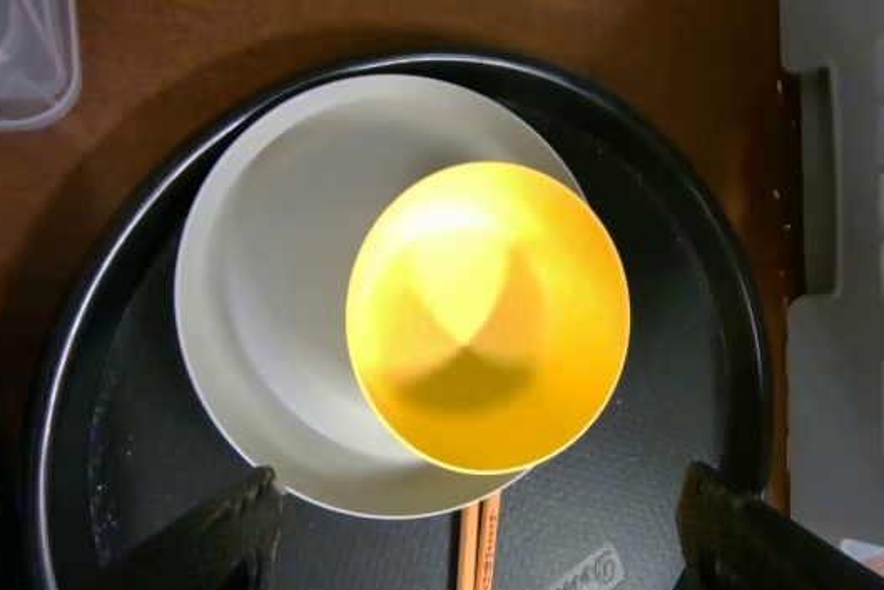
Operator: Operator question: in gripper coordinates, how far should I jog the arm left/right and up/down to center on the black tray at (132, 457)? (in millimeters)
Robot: 135 millimeters to the left; 73 millimeters down
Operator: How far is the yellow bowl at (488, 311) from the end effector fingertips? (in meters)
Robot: 0.165 meters
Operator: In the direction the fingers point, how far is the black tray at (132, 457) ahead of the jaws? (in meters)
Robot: 0.089 meters
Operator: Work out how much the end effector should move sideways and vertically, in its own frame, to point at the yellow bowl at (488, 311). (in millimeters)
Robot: 3 millimeters to the right; 45 millimeters down
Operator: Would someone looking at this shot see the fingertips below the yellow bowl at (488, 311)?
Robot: yes
